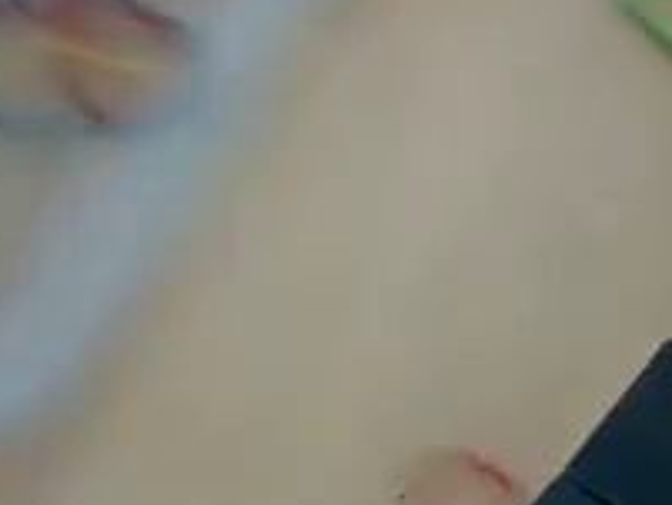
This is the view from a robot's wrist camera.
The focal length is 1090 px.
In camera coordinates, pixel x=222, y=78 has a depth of 28.7 cm.
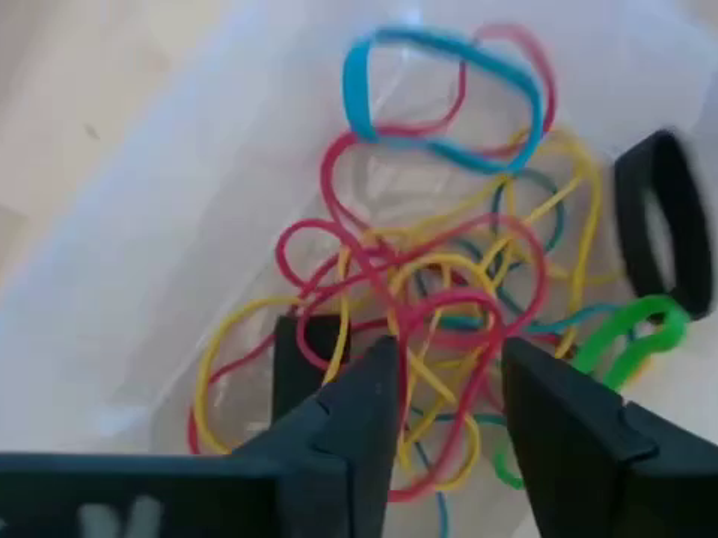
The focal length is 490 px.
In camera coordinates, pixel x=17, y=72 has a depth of 15.6 cm.
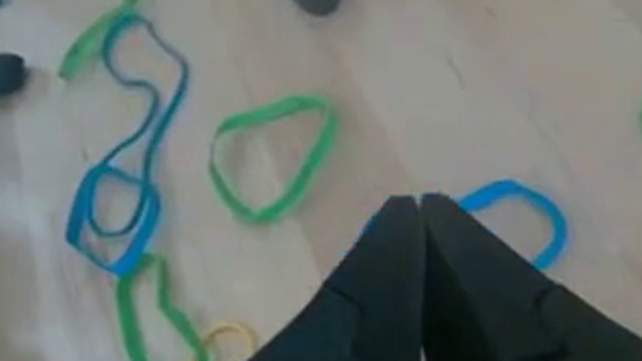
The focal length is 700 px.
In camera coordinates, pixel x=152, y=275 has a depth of 30.6 cm.
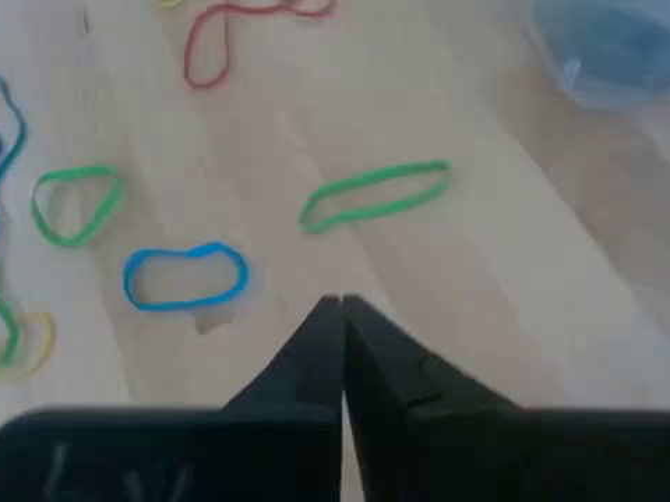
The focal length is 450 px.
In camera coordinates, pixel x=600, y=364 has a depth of 19.6 cm.
